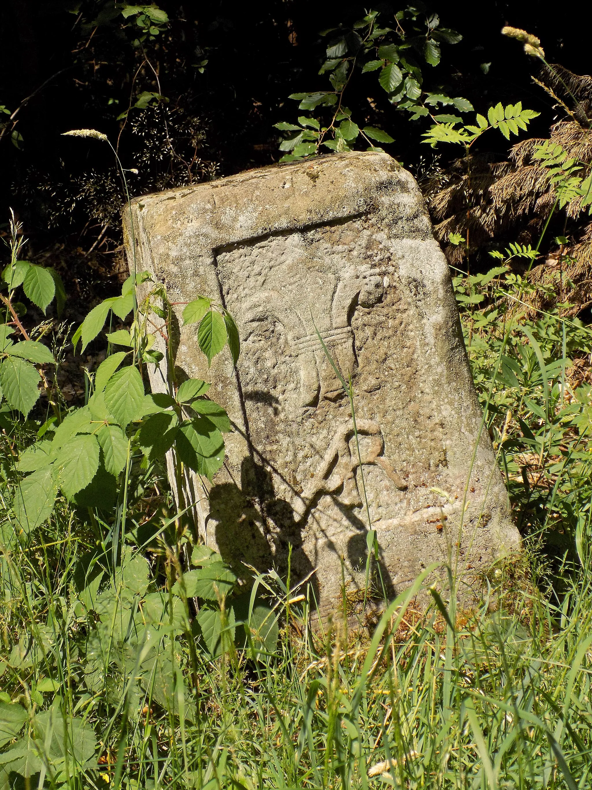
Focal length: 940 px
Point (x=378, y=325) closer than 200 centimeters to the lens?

Yes

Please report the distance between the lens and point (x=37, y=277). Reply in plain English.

It's 106.5 centimeters away.

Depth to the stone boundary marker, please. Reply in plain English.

105.2 centimeters from the camera.

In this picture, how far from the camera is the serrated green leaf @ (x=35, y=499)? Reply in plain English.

Its depth is about 97.3 centimeters.

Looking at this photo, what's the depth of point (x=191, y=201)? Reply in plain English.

About 100.9 centimeters.

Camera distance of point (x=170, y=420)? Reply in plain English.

Roughly 93.3 centimeters from the viewpoint.

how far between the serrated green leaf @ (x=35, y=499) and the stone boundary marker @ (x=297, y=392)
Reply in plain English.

Somewhere around 30.4 centimeters.

